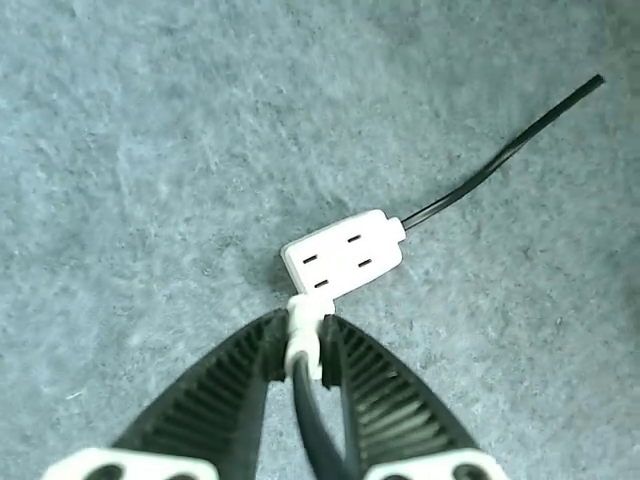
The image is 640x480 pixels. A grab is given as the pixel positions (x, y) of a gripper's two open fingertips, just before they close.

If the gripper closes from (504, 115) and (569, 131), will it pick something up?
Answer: No

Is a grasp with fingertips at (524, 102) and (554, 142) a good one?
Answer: Yes

